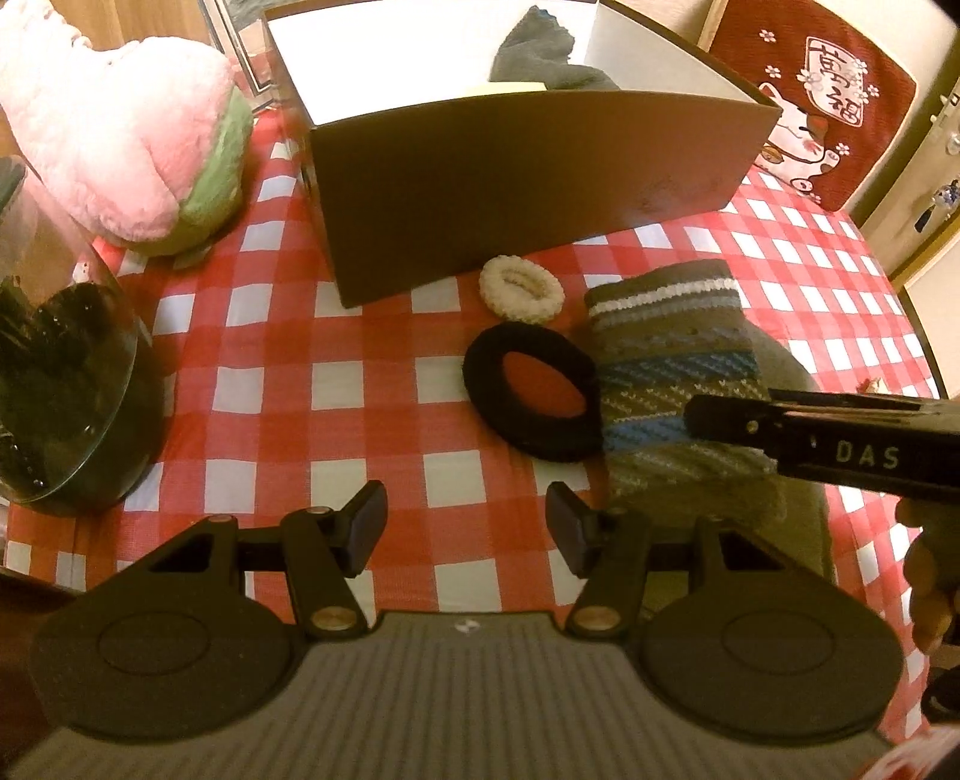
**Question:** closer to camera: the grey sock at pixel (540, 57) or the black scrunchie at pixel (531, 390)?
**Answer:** That would be the black scrunchie.

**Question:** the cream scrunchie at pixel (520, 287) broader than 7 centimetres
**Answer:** No.

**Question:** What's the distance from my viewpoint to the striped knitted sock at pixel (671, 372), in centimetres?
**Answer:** Roughly 19.8 centimetres.

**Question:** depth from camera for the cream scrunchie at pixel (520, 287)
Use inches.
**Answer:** 10.2 inches from the camera.

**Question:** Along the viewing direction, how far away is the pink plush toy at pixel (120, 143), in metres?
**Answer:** Estimated at 0.150 metres.

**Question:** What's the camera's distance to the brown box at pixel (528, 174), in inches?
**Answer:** The depth is 8.4 inches.

